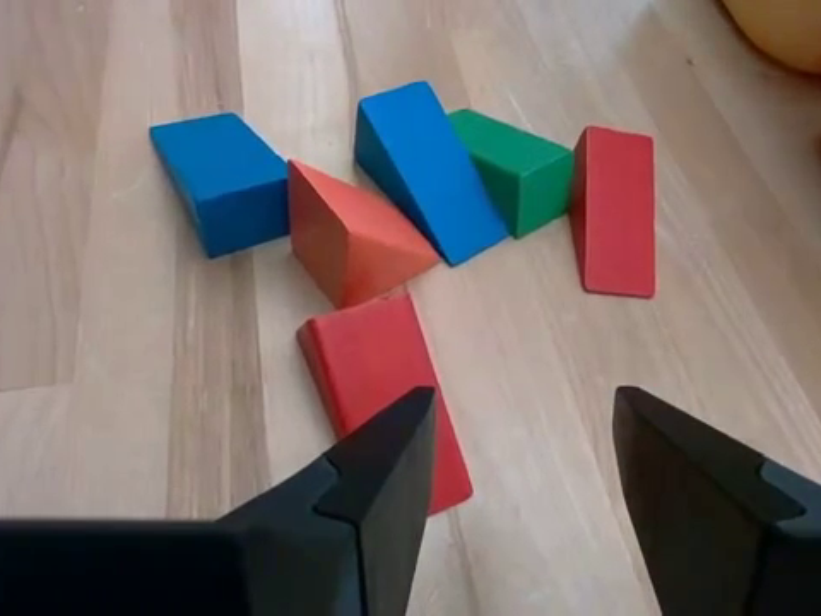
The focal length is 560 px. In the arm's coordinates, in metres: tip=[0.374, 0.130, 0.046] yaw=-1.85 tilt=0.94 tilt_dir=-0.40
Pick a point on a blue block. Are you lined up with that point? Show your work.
Blue block: pixel (230, 158)
Where the gripper would land, going straight down: (477, 483)
Error right in the picture ≈ -0.083 m
Error up in the picture ≈ 0.089 m
Picture right, in the arm's axes = (cos(yaw), sin(yaw)) = (cos(-1.85), sin(-1.85)) = (-0.276, -0.961)
Picture up, in the arm's axes = (-sin(yaw), cos(yaw)) = (0.961, -0.276)
Move = error right · picture right + error up · picture up = -0.083 · (-0.276, -0.961) + 0.089 · (0.961, -0.276) = (0.108, 0.055) m
New position = tip + move = (0.374, 0.130) + (0.108, 0.055) = (0.482, 0.185) m
Length of the move = √(0.108² + 0.055²) = 0.121 m
Lined up (within 0.02 m)? 0.121 ≥ 0.02, so no
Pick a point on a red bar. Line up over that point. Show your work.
Red bar: pixel (616, 209)
Where the gripper would land, going straight down: (477, 483)
Error right in the picture ≈ 0.050 m
Error up in the picture ≈ 0.101 m
Picture right, in the arm's axes = (cos(yaw), sin(yaw)) = (cos(-1.85), sin(-1.85)) = (-0.276, -0.961)
Picture up, in the arm's axes = (-sin(yaw), cos(yaw)) = (0.961, -0.276)
Move = error right · picture right + error up · picture up = 0.050 · (-0.276, -0.961) + 0.101 · (0.961, -0.276) = (0.083, -0.076) m
New position = tip + move = (0.374, 0.130) + (0.083, -0.076) = (0.457, 0.054) m
Length of the move = √(0.083² + (-0.076)²) = 0.113 m
Already lined up (within 0.02 m)? 0.113 ≥ 0.02, so no
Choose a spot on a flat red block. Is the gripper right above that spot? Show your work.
Flat red block: pixel (378, 385)
Where the gripper would land, going straight down: (477, 483)
Error right in the picture ≈ -0.029 m
Error up in the picture ≈ 0.019 m
Picture right, in the arm's axes = (cos(yaw), sin(yaw)) = (cos(-1.85), sin(-1.85)) = (-0.276, -0.961)
Picture up, in the arm's axes = (-sin(yaw), cos(yaw)) = (0.961, -0.276)
Move = error right · picture right + error up · picture up = -0.029 · (-0.276, -0.961) + 0.019 · (0.961, -0.276) = (0.026, 0.023) m
New position = tip + move = (0.374, 0.130) + (0.026, 0.023) = (0.400, 0.153) m
Length of the move = √(0.026² + 0.023²) = 0.035 m
Lined up (within 0.02 m)? 0.035 ≥ 0.02, so no
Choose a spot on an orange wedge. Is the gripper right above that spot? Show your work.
Orange wedge: pixel (349, 231)
Where the gripper would land, going straight down: (477, 483)
Error right in the picture ≈ -0.041 m
Error up in the picture ≈ 0.052 m
Picture right, in the arm's axes = (cos(yaw), sin(yaw)) = (cos(-1.85), sin(-1.85)) = (-0.276, -0.961)
Picture up, in the arm's axes = (-sin(yaw), cos(yaw)) = (0.961, -0.276)
Move = error right · picture right + error up · picture up = -0.041 · (-0.276, -0.961) + 0.052 · (0.961, -0.276) = (0.061, 0.025) m
New position = tip + move = (0.374, 0.130) + (0.061, 0.025) = (0.435, 0.155) m
Length of the move = √(0.061² + 0.025²) = 0.066 m
Lined up (within 0.02 m)? 0.066 ≥ 0.02, so no
